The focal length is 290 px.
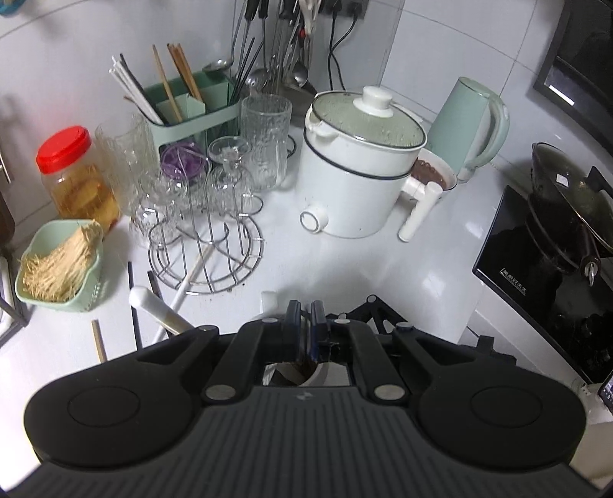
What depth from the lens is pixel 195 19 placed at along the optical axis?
34.8cm

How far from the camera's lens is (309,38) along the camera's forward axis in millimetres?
421

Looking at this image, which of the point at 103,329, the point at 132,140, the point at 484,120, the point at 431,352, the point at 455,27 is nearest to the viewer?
the point at 431,352

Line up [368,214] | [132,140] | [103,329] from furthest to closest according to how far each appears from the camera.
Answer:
[368,214] → [132,140] → [103,329]

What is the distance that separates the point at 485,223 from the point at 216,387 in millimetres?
663

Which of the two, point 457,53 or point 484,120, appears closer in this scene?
point 484,120

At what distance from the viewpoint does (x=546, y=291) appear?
43.2 cm

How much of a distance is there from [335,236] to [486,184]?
533 millimetres

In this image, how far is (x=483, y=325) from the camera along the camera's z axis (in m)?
0.400

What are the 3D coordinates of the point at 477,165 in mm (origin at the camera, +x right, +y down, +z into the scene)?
(396, -176, 563)

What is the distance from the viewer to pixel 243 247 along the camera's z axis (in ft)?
1.356

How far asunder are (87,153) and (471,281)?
644 mm

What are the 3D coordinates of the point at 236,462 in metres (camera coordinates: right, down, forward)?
(-0.012, 0.040, 0.039)

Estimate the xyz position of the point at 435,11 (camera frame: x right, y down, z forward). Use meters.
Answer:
(0.405, -0.721, 0.611)

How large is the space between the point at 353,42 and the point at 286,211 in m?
0.561

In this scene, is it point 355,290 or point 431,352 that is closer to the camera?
point 431,352

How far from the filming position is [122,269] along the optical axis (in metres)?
0.352

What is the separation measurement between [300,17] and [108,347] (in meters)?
0.564

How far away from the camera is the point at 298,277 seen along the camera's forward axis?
15.65 inches

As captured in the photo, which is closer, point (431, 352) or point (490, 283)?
point (431, 352)

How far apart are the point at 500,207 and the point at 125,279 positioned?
799 millimetres

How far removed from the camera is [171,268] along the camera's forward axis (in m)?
0.370

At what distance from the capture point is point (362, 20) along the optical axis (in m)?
0.613
